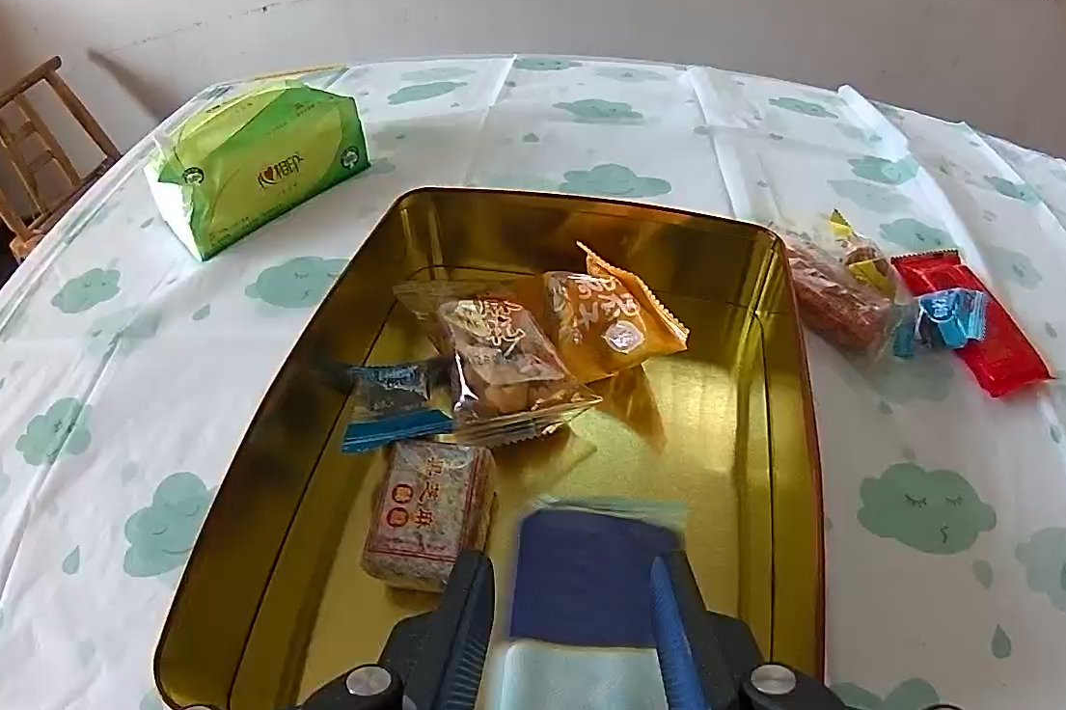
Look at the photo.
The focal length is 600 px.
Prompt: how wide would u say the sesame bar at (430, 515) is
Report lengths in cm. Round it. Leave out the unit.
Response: 4

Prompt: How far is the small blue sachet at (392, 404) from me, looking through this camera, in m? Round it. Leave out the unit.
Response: 0.21

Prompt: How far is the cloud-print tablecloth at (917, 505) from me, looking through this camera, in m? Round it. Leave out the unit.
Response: 0.22

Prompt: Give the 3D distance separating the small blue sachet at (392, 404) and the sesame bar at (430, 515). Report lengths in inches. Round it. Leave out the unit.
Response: 2

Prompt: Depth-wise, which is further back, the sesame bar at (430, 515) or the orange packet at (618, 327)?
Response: orange packet

